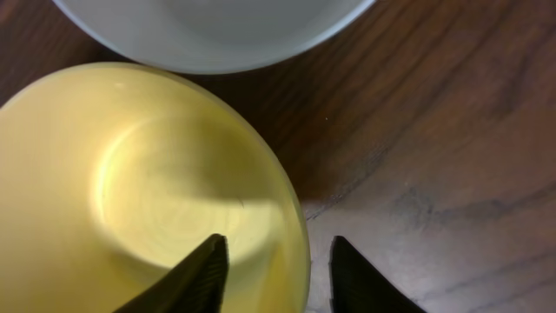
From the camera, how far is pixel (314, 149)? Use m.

About 0.121 meters from the camera.

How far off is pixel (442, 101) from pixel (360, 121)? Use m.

Straight line: 0.032 meters.

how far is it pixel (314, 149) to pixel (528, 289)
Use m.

Close to 0.108 meters.

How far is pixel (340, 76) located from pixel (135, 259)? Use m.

Close to 0.130 meters.

